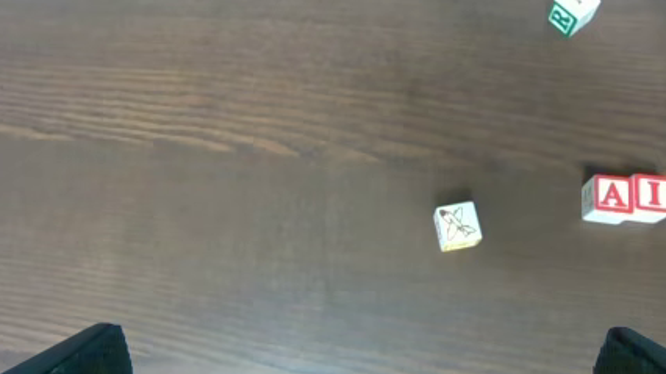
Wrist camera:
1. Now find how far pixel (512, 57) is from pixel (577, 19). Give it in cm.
6.4 cm
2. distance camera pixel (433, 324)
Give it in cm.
40.0 cm
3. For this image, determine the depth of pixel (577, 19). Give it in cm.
43.8 cm
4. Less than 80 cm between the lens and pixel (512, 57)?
yes
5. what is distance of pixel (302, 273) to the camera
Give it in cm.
42.5 cm
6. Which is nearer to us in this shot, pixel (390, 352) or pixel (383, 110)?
pixel (390, 352)
